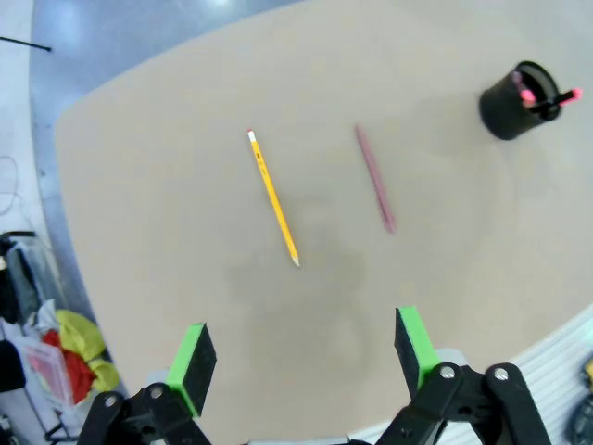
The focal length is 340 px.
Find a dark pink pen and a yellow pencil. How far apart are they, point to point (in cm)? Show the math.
Dark pink pen: at (375, 175), depth ≈ 41.4 cm
Yellow pencil: at (266, 178), depth ≈ 41.4 cm
Offset in the image plane ≈ 13.7 cm
Depth offset = 41.4 − 41.4 = 0.0 cm
Total distance = √(offset in the image plane² + depth offset²) = √(13.7² + 0.0²) = 13.7 cm
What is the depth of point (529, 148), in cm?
40.9
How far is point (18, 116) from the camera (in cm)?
140.0
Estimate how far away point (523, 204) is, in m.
0.408
